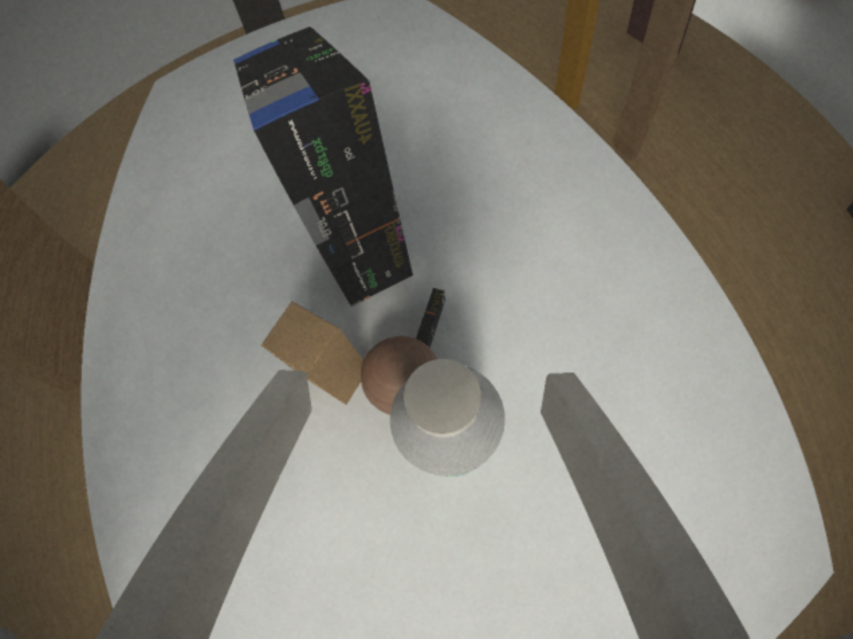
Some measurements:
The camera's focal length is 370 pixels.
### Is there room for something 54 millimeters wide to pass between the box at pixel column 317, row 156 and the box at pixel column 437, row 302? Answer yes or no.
no

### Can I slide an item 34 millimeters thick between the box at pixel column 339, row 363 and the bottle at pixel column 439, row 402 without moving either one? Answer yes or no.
yes

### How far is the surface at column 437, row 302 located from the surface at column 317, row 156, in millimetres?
176 millimeters

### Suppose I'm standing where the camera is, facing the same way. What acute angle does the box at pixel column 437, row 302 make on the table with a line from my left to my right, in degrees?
73 deg

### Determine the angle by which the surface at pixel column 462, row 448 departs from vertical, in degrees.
26 deg

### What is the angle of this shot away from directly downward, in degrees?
25 deg

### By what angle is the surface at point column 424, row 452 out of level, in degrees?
64 deg

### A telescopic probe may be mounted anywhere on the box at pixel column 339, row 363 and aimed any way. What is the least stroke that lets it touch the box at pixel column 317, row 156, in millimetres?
45 millimeters

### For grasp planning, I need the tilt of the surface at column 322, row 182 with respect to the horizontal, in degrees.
90 deg

